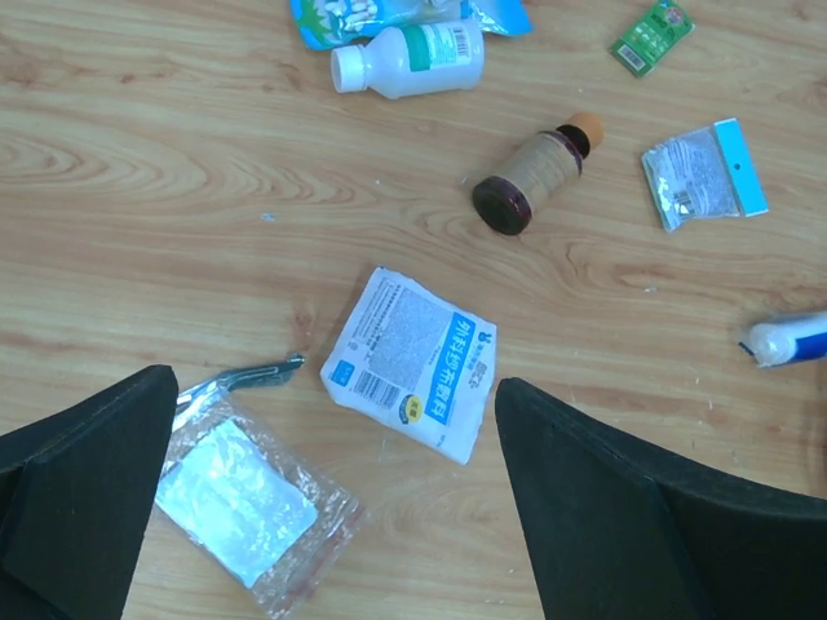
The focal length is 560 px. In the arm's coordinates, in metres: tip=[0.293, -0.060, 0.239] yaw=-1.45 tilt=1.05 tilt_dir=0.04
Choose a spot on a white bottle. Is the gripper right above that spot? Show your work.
White bottle: pixel (423, 58)
Spot straight below the gripper: (286, 401)
Error right in the image ≈ 0.081 m
Error up in the image ≈ 0.225 m
Image right, in the arm's axes = (cos(yaw), sin(yaw)) = (cos(-1.45), sin(-1.45)) = (0.121, -0.993)
Image up, in the arm's axes = (-sin(yaw), cos(yaw)) = (0.993, 0.121)
Move = error right × image right + error up × image up = 0.081 × (0.121, -0.993) + 0.225 × (0.993, 0.121) = (0.233, -0.053) m
Target = tip + move = (0.293, -0.060) + (0.233, -0.053) = (0.526, -0.113) m
Length of the move = √(0.233² + (-0.053)²) = 0.239 m
Lined up (within 0.02 m)? 0.239 ≥ 0.02, so no
